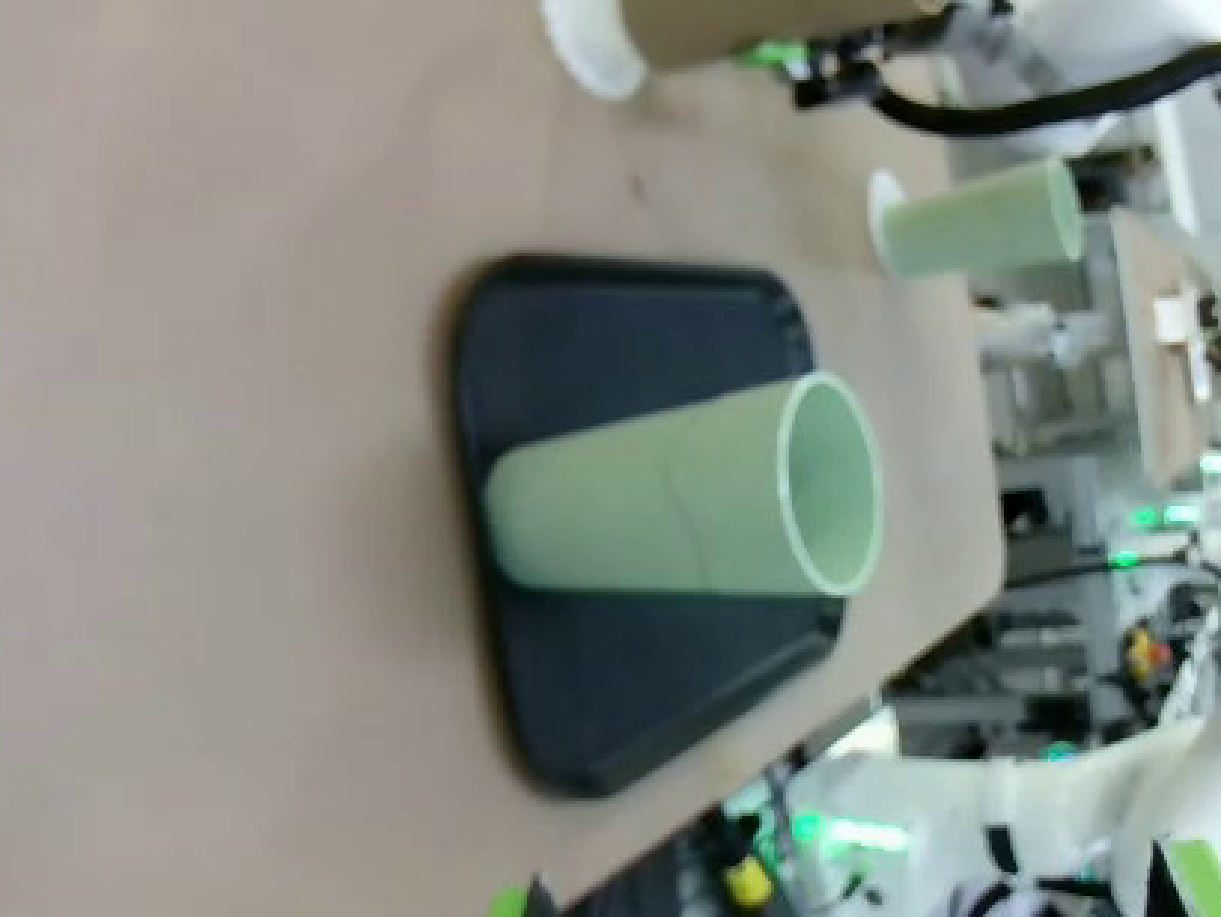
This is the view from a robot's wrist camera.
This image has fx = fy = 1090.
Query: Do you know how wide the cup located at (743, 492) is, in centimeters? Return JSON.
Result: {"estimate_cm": 7.3}
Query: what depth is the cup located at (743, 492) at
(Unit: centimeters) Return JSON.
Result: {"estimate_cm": 39.0}
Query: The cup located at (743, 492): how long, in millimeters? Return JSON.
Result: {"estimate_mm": 172}
